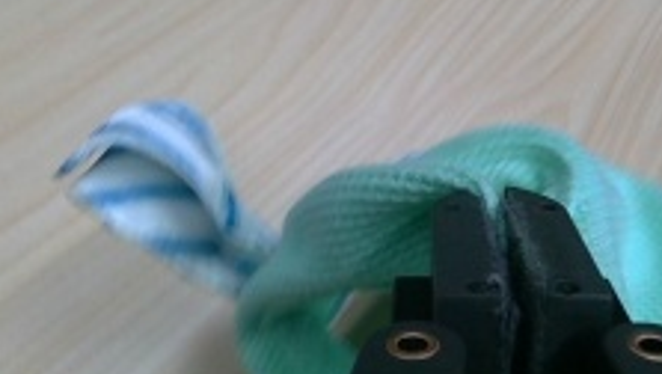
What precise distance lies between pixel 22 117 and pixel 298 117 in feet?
0.35

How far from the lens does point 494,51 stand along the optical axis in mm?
302

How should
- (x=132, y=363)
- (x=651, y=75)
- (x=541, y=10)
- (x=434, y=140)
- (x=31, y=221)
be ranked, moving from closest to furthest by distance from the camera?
1. (x=132, y=363)
2. (x=31, y=221)
3. (x=434, y=140)
4. (x=651, y=75)
5. (x=541, y=10)

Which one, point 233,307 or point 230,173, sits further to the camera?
point 230,173

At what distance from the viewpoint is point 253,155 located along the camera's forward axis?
0.857ft

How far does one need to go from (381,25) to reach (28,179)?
0.16m

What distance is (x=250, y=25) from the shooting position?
31.0 centimetres

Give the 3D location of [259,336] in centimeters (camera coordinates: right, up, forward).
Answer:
(-1.8, -4.1, 17.9)

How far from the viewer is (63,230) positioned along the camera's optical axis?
0.24 metres

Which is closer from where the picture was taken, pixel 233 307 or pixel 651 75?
pixel 233 307

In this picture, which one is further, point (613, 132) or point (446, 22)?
point (446, 22)

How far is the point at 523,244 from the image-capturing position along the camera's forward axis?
9.1 centimetres

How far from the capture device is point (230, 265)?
0.19 meters

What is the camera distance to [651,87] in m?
0.29

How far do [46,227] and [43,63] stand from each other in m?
0.09

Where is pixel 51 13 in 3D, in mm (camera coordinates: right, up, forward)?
(-122, 77, 313)

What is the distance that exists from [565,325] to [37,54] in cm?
27.6

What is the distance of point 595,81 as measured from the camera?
11.45 inches

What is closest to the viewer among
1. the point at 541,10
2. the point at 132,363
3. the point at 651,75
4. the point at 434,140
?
the point at 132,363

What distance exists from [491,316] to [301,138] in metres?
0.20

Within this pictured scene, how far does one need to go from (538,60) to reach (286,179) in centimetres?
13.7

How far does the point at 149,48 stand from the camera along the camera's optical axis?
0.30 metres

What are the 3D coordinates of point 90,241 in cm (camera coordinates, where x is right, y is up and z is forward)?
(-8.1, -1.9, 23.7)
